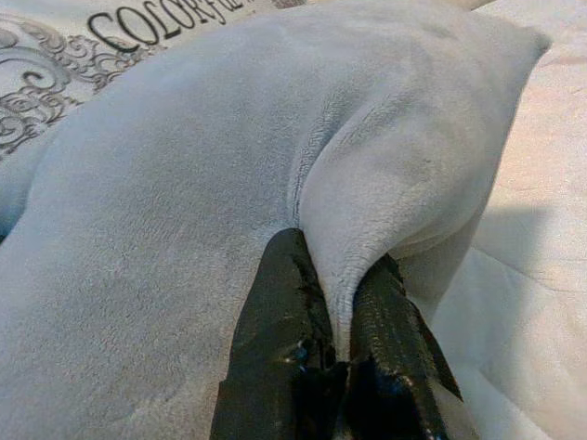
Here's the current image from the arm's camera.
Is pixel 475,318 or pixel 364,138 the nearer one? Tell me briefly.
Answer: pixel 364,138
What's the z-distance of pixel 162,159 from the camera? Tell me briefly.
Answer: Roughly 10.4 cm from the viewpoint.
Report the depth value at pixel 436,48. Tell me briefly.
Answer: 13.8 cm or so.
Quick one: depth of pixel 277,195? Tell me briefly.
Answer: Looks like 10.2 cm.
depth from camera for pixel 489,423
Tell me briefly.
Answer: Close to 25.1 cm.
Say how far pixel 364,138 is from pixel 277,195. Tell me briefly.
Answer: Straight line: 2.7 cm.
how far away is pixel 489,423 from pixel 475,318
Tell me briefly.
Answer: Around 7.8 cm, point to point.
